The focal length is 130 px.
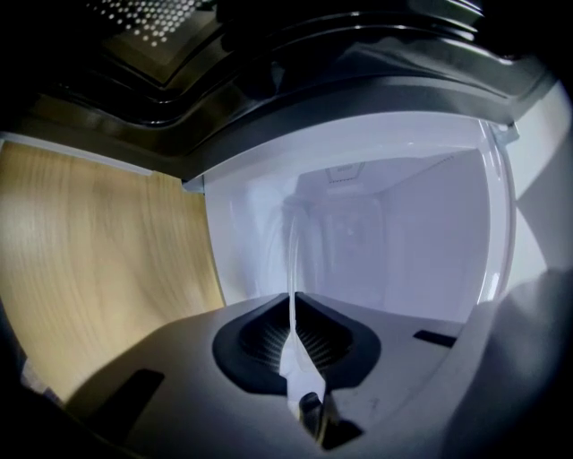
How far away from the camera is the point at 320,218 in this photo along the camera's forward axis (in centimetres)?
32.4

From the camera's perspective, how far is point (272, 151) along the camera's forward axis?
71mm

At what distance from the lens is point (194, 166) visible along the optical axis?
0.244ft

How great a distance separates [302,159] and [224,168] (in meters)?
0.054

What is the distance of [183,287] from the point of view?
0.090 metres

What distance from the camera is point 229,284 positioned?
10.1 centimetres

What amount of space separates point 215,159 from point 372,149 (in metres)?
0.092

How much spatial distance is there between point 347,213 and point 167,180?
1.067 feet

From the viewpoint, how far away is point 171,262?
0.083 m

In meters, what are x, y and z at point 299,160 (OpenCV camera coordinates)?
(0.006, -0.040, 0.074)

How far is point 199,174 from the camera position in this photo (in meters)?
0.084

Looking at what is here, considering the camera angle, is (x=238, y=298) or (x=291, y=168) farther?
(x=238, y=298)

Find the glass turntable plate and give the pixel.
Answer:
[293,255]

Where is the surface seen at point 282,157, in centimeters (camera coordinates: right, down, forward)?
(-0.4, -4.1, 7.4)

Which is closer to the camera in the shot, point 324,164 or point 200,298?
point 324,164

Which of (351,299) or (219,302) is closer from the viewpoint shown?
(219,302)

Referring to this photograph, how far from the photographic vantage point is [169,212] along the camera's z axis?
8.5 cm

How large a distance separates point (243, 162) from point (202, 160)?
0.084ft
